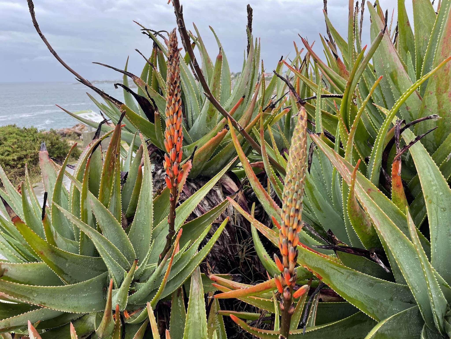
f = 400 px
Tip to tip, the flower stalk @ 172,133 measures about 53.4 centimeters.
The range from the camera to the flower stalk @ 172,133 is 93.6 centimeters.
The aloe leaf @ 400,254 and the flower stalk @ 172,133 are 62.2 centimeters apart.
